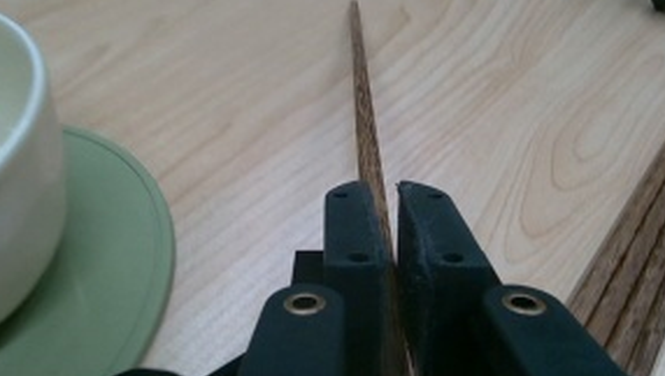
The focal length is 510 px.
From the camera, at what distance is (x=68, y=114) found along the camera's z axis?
226 millimetres

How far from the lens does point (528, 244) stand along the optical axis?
0.18 metres

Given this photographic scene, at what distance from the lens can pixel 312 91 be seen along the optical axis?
24.0 cm

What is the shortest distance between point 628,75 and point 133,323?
25.3cm

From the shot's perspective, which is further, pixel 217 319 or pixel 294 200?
pixel 294 200

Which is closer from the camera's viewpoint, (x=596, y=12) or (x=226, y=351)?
(x=226, y=351)

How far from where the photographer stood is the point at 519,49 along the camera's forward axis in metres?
0.27

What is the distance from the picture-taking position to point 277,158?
21.0 centimetres

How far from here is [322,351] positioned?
0.06 metres

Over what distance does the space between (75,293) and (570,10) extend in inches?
11.56

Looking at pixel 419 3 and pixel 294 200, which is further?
pixel 419 3

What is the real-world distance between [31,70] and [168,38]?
0.14 metres

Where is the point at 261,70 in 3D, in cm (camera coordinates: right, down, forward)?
(-3.5, -5.8, 25.0)

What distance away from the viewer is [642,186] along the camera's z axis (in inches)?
7.92

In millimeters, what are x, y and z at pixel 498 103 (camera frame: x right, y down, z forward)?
(78, -40, 237)

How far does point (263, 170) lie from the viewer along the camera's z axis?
205 mm

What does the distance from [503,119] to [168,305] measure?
0.16 meters

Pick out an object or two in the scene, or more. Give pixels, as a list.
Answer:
- chopstick (368, 133)
